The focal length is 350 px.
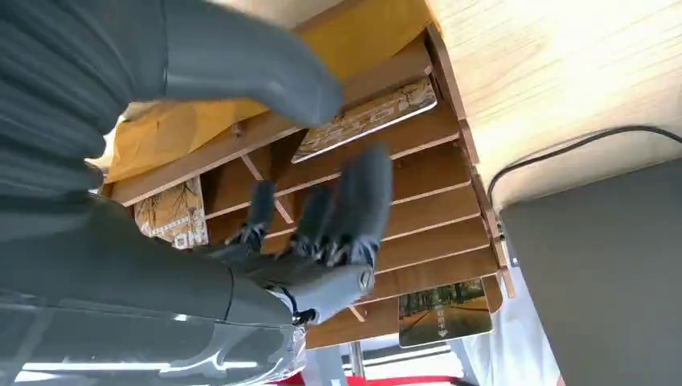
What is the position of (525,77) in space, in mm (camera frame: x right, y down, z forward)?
(128, -83, 241)

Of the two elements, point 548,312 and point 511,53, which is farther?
point 548,312

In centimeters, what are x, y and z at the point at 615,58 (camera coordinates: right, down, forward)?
(18.6, -9.3, 23.3)

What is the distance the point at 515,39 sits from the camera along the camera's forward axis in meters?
0.21

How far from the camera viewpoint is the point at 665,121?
0.29 metres

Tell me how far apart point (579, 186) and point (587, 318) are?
0.15 metres

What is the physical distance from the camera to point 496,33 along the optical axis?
210 mm

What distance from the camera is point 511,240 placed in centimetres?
36.8

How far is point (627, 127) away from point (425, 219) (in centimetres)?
22.0

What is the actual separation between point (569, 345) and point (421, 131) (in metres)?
0.24

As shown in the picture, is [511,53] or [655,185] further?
[655,185]

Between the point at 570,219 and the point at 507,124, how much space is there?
0.14 meters

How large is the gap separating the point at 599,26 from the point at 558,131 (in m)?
0.10

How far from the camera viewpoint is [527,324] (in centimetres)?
80.0

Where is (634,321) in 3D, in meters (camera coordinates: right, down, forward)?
(0.230, 0.099, 0.270)

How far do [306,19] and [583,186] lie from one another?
1.110 ft

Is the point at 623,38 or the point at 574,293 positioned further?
the point at 574,293

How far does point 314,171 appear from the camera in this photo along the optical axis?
18.0 cm

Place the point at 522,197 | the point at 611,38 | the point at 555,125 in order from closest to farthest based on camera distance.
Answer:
the point at 611,38, the point at 555,125, the point at 522,197

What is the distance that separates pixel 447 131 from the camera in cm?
15.5

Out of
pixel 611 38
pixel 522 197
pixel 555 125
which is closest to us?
pixel 611 38

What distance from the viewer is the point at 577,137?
0.30 m

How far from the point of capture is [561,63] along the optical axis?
0.764 feet
